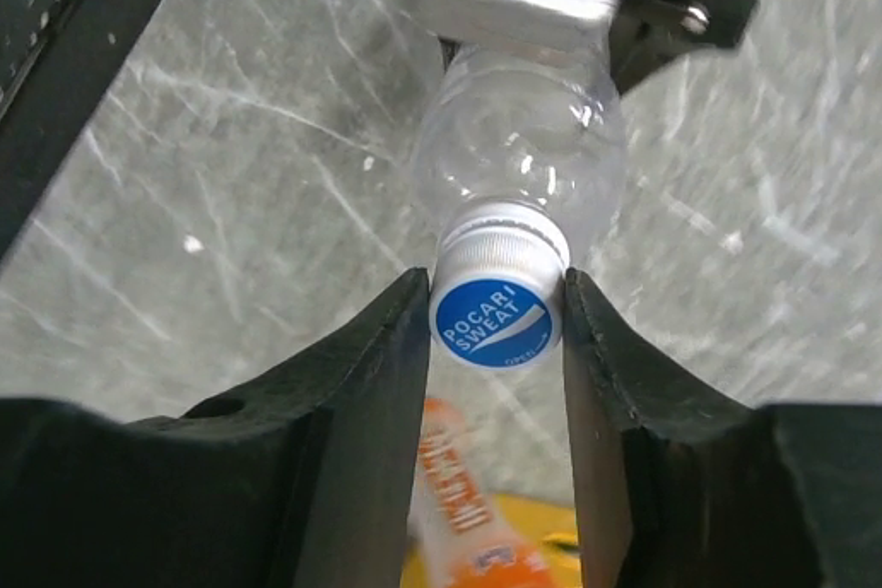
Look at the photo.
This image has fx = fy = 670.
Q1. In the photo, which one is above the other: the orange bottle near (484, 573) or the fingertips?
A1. In the photo, the fingertips are above the orange bottle near (484, 573).

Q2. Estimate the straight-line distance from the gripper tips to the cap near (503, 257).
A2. I'd put it at 11 mm.

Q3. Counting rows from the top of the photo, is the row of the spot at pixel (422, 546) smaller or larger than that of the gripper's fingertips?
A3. The row number is larger for the spot at pixel (422, 546).

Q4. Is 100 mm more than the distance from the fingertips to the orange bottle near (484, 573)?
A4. No.

